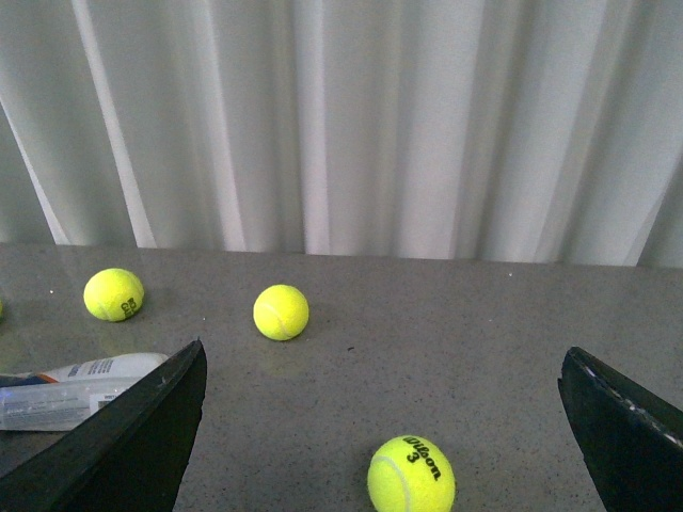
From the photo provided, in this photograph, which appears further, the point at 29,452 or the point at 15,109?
the point at 15,109

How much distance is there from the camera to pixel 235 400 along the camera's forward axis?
1.446ft

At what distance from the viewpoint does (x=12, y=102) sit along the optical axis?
58.7cm

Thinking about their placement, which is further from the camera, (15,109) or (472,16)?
(15,109)

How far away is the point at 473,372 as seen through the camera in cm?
47.7

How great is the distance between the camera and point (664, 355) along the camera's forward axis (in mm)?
508

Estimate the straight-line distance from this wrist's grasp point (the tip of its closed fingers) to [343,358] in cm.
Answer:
40.5

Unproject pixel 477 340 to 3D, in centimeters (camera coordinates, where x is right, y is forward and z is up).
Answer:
(16.8, 52.6, -9.9)

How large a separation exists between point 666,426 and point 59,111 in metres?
0.759

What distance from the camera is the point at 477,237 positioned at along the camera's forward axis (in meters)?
0.728

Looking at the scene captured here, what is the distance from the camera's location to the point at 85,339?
52.4cm

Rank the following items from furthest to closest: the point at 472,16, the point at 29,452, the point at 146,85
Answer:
the point at 146,85
the point at 472,16
the point at 29,452

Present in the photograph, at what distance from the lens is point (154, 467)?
7.8 cm

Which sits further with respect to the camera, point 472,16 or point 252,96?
point 252,96

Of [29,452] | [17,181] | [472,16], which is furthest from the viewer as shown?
[17,181]

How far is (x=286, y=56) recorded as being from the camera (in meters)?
0.571

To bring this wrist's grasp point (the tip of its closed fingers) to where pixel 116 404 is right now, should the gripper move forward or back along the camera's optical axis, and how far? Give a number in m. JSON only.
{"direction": "back", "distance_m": 0.024}

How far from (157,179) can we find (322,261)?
287 mm

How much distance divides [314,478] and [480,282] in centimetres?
39.4

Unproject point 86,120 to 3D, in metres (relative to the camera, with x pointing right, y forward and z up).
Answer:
(-0.380, 0.627, 0.210)

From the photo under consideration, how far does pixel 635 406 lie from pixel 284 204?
64.8cm

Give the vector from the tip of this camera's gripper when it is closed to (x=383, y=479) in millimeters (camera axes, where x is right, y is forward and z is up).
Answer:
(23, 214, -140)

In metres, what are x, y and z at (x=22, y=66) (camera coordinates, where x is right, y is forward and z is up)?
(-0.433, 0.572, 0.264)

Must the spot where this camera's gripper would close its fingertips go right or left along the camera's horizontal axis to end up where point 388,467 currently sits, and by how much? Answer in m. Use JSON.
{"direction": "right", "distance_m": 0.027}

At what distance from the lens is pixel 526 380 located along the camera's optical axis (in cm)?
46.8

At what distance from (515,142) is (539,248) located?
0.586 feet

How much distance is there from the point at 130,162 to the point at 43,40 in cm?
18.6
